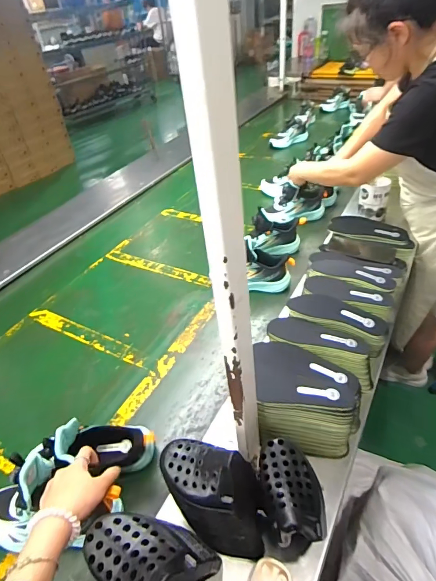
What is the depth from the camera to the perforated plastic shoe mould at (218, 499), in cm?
49.7
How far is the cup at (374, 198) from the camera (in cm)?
115.5
